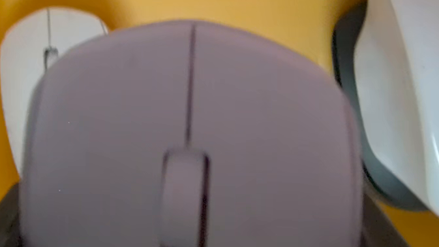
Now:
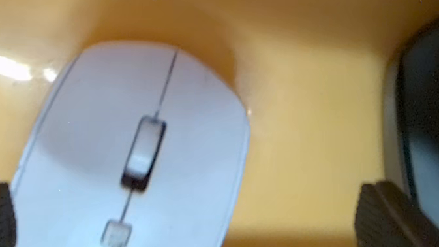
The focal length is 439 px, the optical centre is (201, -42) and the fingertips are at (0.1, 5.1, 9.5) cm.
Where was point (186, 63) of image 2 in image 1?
[207, 22]
